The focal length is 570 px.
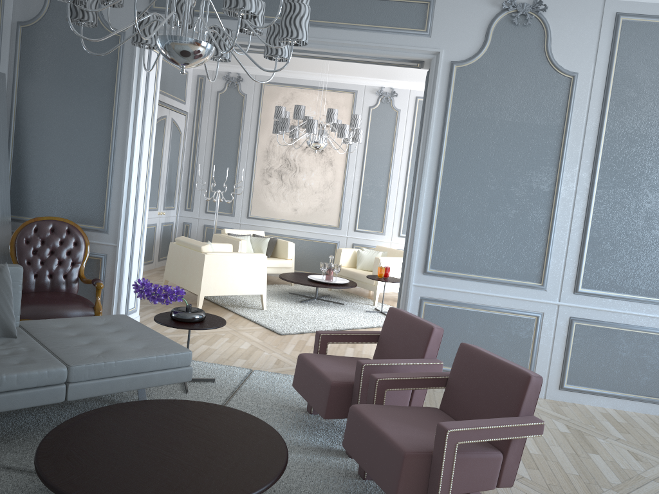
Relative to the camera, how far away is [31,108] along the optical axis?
4153 mm

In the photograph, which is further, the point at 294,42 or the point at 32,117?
the point at 32,117

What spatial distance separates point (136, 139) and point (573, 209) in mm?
3066

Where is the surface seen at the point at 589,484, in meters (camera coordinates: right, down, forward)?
(1.23, 1.17, 2.70)

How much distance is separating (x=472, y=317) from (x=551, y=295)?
55cm

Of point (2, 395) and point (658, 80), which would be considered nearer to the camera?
point (2, 395)

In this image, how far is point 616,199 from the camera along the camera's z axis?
375 cm

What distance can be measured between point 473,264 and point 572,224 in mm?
694

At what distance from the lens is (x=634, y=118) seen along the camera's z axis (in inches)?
146

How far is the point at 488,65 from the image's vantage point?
378 cm

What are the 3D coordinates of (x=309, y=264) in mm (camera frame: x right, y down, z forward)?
(-274, 365, 7702)

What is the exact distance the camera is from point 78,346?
2691mm

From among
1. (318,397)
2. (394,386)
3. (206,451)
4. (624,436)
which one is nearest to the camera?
(206,451)

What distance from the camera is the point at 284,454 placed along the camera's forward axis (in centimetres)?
212

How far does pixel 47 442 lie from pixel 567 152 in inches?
132

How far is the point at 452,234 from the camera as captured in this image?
3880 mm

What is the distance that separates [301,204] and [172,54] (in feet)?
17.9

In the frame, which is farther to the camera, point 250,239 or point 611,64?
point 250,239

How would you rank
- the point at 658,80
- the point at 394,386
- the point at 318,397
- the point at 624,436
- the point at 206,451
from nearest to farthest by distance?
the point at 206,451 < the point at 394,386 < the point at 318,397 < the point at 624,436 < the point at 658,80

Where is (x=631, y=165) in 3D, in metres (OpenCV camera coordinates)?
(1.97, -0.47, 3.72)

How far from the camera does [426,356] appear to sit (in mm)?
2816

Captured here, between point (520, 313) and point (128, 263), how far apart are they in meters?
2.82

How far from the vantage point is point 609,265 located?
3.78 meters
